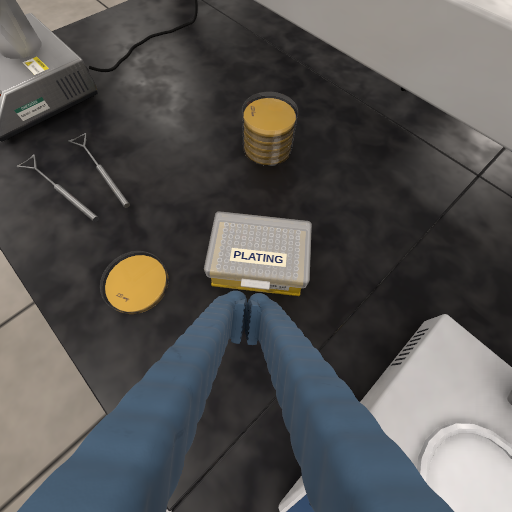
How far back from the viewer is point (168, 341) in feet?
1.219

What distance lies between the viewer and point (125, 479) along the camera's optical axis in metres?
0.062

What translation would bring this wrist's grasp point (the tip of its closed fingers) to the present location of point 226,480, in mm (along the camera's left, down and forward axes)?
(22, 185, 15)

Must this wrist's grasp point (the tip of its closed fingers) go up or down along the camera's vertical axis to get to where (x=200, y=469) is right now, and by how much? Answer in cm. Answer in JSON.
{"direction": "down", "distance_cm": 17.6}

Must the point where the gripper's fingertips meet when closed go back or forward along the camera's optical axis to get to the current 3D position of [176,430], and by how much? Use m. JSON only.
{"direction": "back", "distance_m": 0.208}

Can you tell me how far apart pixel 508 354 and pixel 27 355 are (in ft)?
4.983

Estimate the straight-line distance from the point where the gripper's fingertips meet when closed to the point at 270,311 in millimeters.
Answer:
50

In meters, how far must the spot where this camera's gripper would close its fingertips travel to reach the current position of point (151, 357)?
0.156

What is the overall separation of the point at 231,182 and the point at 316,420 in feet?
1.411

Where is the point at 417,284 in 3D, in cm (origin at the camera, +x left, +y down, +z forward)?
(-23.6, 4.2, 41.1)

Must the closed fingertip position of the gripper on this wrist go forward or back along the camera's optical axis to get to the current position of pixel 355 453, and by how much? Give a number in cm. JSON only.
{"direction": "back", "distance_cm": 21.7}

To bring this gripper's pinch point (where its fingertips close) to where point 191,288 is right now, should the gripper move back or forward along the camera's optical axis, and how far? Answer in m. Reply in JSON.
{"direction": "forward", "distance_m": 0.106}

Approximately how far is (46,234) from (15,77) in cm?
28.0

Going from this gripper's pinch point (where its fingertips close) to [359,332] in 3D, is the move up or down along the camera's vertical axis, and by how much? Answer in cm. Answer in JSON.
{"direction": "down", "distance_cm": 4.0}

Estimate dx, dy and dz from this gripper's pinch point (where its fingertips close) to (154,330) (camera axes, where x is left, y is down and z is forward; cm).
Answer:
(12.5, 3.7, 8.1)

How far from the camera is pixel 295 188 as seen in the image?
18.87 inches

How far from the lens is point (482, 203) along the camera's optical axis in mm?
473

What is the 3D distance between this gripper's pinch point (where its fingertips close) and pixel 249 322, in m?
0.031

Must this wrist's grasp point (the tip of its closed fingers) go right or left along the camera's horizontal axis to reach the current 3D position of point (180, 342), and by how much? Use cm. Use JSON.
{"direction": "left", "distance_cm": 3.0}

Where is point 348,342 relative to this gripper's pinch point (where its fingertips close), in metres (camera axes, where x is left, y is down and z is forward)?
(-0.134, 0.052, 0.079)
